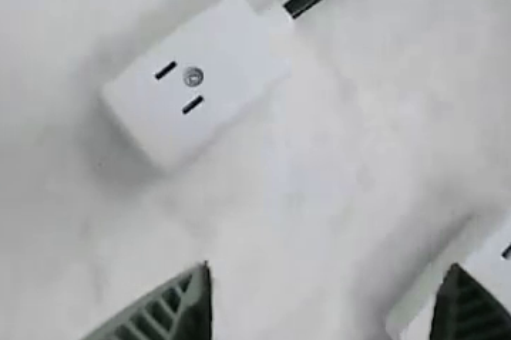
What is the depth value of the white two-prong plug located at (222,59)? Use inches. A rough figure will do. Answer in JSON.
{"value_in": 8}
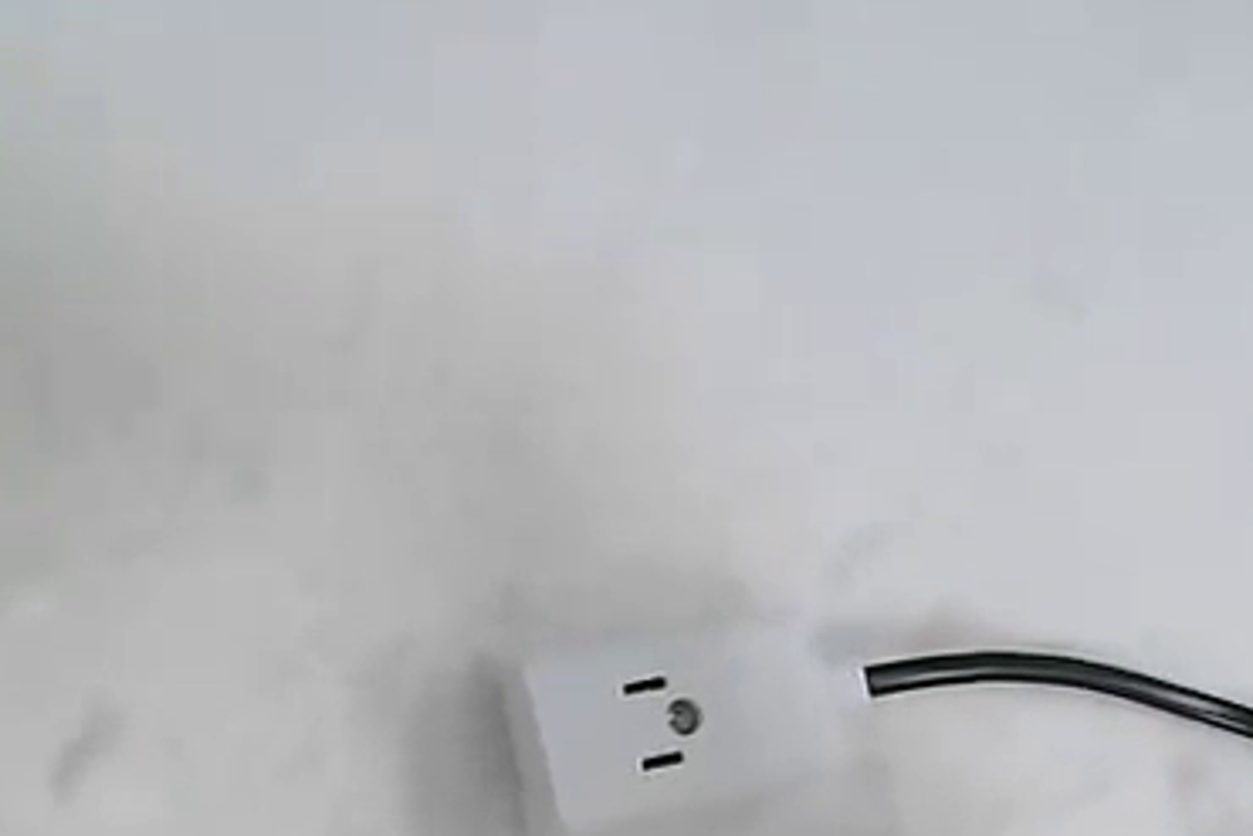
What is the depth value of the white two-prong plug located at (648,729)? Use inches. A rough figure will do. Answer in JSON.
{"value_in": 10}
